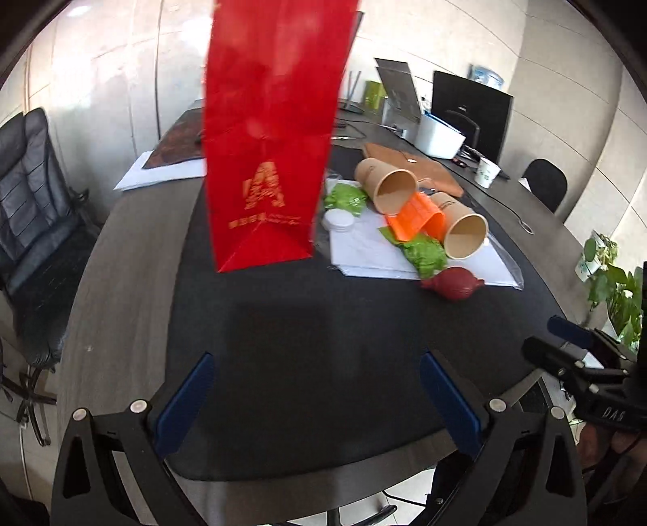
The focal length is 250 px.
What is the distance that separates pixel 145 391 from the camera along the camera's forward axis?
154mm

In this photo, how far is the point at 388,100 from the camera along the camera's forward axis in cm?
74.2

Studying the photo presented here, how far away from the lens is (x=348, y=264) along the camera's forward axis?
0.271 m

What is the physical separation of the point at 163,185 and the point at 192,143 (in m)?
0.210

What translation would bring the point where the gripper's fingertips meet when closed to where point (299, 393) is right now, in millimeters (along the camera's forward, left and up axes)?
(50, 15, -53)

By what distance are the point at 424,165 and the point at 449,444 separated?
54.7 cm

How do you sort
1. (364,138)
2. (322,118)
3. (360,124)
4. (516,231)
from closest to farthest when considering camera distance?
(322,118) → (516,231) → (364,138) → (360,124)

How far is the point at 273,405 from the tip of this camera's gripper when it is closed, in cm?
8.0

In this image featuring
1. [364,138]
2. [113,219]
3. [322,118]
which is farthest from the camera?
[364,138]

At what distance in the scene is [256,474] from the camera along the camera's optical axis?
13.3 cm

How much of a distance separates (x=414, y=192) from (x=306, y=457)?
1.111ft

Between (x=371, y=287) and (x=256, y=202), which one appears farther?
(x=371, y=287)

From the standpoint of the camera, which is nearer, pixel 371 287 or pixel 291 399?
pixel 291 399

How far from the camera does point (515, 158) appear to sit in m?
1.499

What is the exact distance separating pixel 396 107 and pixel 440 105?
1.226 ft

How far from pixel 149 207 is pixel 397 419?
1.381 ft

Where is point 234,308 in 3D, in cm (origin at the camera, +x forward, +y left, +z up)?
(22.1, 7.8, -2.6)

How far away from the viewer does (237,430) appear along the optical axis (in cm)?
15.2

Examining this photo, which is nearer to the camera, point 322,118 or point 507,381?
point 322,118

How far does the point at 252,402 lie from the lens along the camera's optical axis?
0.555ft

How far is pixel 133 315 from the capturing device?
0.195m

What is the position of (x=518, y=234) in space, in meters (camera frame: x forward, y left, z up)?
(0.452, -0.484, 0.110)

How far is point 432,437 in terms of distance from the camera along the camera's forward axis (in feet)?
0.539

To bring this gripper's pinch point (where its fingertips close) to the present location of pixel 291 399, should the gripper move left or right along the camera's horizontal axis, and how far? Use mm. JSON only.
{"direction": "left", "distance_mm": 21}

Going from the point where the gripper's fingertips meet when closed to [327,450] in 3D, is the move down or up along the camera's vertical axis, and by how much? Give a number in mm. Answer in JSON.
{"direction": "down", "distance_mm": 91}

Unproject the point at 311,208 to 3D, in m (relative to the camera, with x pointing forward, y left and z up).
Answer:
(0.229, 0.006, 0.067)

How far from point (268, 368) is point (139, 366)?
0.388 ft
